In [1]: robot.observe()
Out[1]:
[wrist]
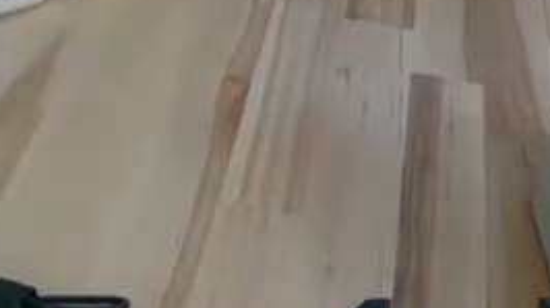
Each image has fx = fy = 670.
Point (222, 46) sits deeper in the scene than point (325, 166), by 5.6 centimetres.
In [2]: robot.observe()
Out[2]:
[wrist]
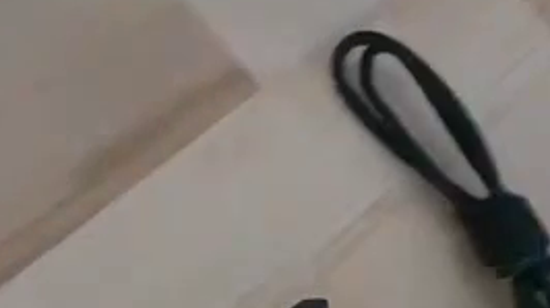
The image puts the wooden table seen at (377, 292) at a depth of 15.6 centimetres.
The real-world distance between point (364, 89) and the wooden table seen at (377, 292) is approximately 5.0 centimetres.
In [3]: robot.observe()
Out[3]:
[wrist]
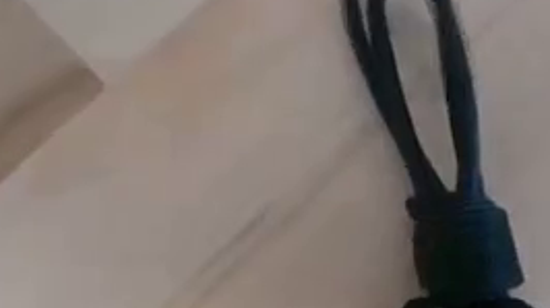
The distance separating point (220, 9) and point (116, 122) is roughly 3.0 centimetres.
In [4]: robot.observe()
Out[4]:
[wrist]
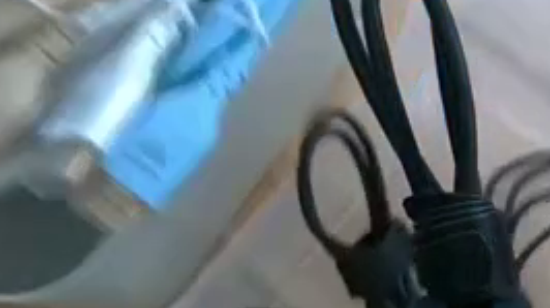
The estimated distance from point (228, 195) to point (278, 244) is 3.2 centimetres.
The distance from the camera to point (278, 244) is 26.3 centimetres.
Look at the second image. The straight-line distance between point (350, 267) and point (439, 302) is 2.3 centimetres.
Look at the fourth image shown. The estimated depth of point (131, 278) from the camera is 21.8 centimetres.
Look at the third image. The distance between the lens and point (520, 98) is 12.2 centimetres.
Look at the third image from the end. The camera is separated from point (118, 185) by 16.6 centimetres.
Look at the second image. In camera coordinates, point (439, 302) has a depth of 15.5 centimetres.
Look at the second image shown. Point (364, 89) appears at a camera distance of 16.7 centimetres.
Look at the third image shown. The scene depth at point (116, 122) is 13.7 centimetres.
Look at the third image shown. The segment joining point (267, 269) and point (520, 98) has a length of 5.7 centimetres.
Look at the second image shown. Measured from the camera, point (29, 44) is 17.6 centimetres away.
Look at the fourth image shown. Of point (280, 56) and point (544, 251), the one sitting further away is point (544, 251).
